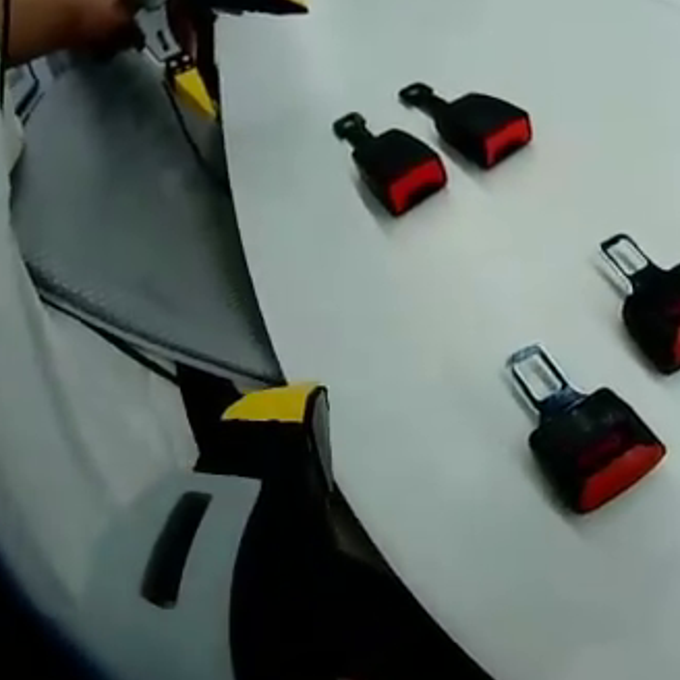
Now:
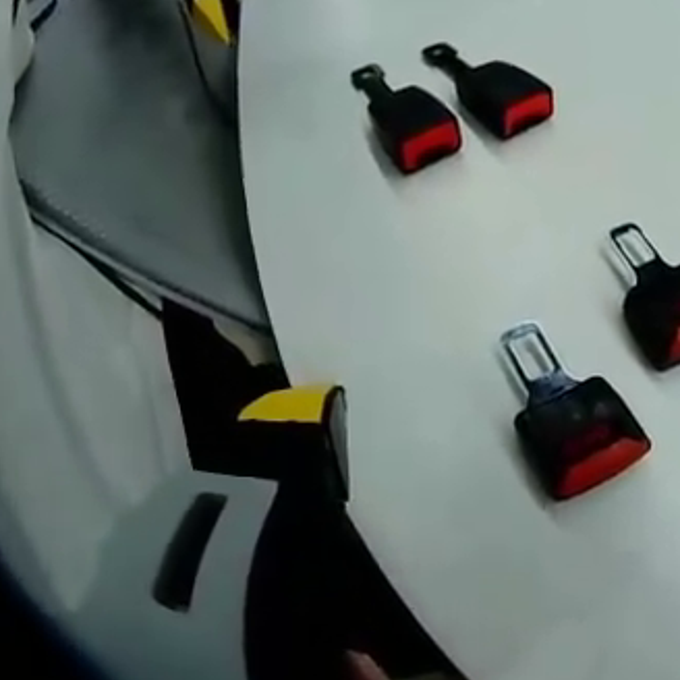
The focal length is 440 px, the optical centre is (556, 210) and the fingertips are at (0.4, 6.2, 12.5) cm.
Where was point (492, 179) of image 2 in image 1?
[479, 209]
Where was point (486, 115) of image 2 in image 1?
[467, 147]
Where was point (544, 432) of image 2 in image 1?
[557, 447]
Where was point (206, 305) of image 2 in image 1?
[219, 366]
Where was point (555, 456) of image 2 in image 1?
[571, 470]
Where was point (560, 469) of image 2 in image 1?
[578, 482]
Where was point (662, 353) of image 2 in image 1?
[666, 356]
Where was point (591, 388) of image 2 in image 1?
[599, 400]
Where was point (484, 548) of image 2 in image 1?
[513, 567]
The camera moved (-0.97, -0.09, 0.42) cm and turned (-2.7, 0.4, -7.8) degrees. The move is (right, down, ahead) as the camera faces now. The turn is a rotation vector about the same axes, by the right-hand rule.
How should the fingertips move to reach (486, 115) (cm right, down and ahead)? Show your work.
Same point in image 1: (467, 147)
Lens distortion: small
Without the rotation = (467, 147) rotated by (2.7, -0.4, 7.8) degrees = (474, 114)
Disparity in x = 474 - 486 = -12 px
Pixels from centre = 474 - 556 = -82 px
Depth = (focal length * move right - pixels from centre * move ahead) / disparity = (440 * (-0.97) - (-82) * 0.42) / (-12) = (-426.8 - (-34.44)) / (-12) = -392.36 / (-12) = 32.7 cm
Right of the camera ≈ -5.4 cm
Down from the camera ≈ -7.3 cm
From the fingertips = (right, down, depth) - fingertips = (-5.4, -7.3, 32.7) - (0.4, 6.2, 12.5) = (-5.8, -13.5, 20.2) cm
Is that point where the fingertips would close? no
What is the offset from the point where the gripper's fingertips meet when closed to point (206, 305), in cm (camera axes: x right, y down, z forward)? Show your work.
Same point in image 1: (219, 366)
Lens distortion: too large to triangulate
Depth ≈ 18.7 cm
Right of the camera ≈ -19.9 cm
Down from the camera ≈ 5.4 cm
From the fingertips = (right, down, depth) - fingertips = (-19.9, 5.4, 18.7) - (0.4, 6.2, 12.5) = (-20.3, -0.8, 6.2) cm
Is that point where the fingertips would close? no
